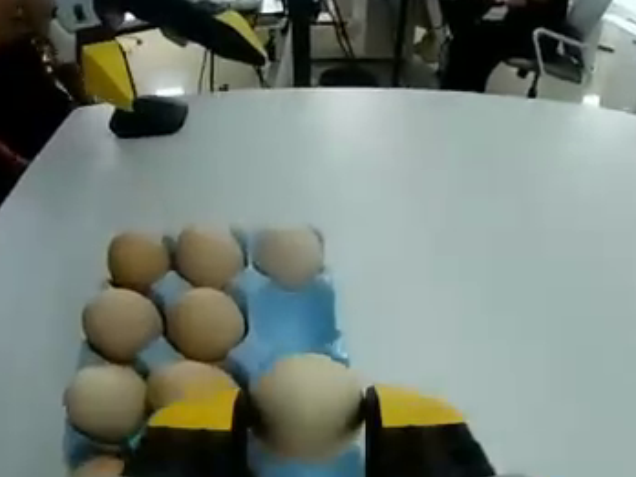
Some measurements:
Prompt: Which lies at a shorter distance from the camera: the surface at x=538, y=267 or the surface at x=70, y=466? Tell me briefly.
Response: The surface at x=70, y=466 is closest.

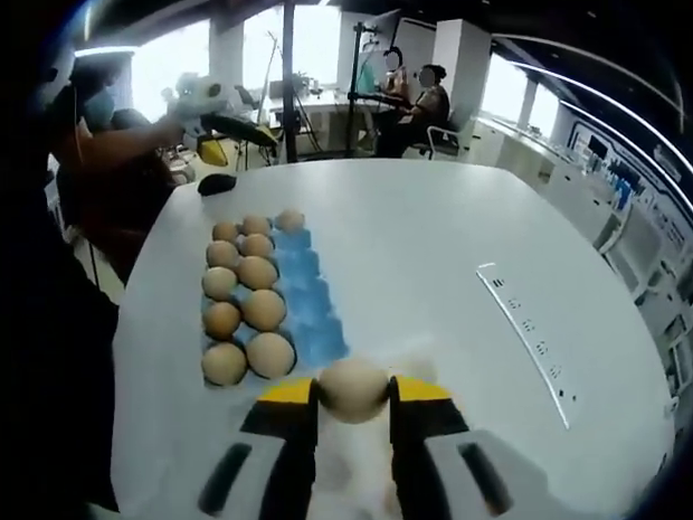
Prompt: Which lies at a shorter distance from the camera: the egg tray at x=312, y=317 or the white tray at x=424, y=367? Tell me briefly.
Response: The white tray is closest.

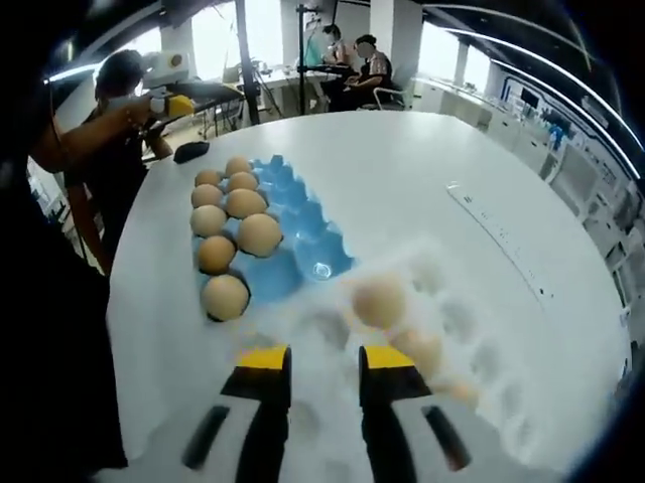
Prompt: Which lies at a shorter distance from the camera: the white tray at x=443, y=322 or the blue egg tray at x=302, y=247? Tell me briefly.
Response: The white tray is closest.

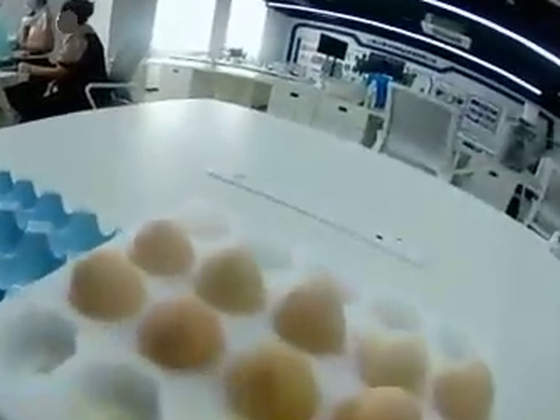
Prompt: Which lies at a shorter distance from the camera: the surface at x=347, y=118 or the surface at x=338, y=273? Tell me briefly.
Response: The surface at x=338, y=273 is closest.

